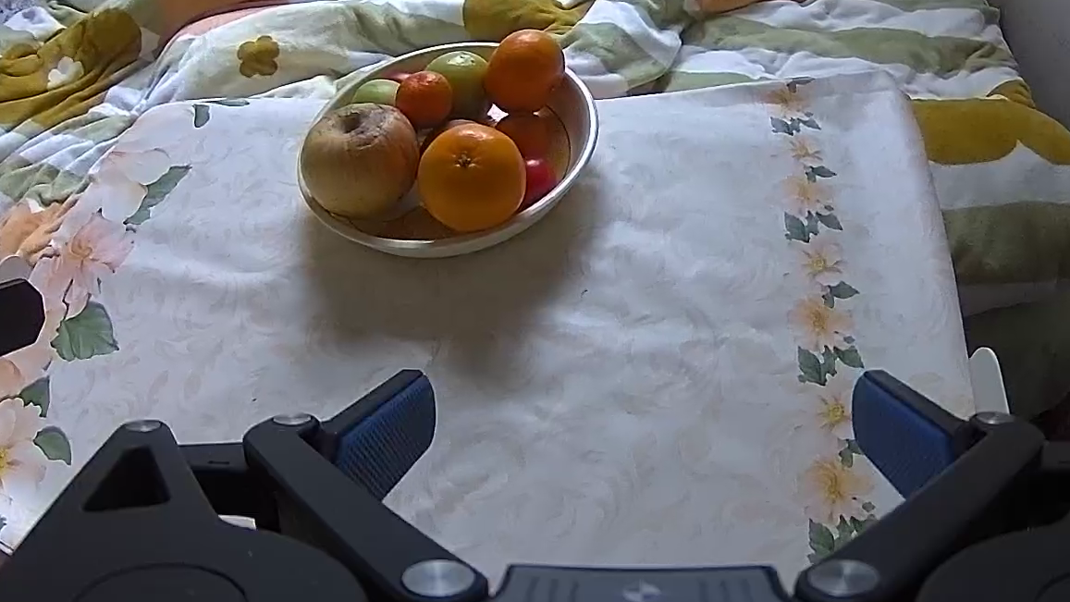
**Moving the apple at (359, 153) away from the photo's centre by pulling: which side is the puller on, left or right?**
left

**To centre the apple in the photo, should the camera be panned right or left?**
left

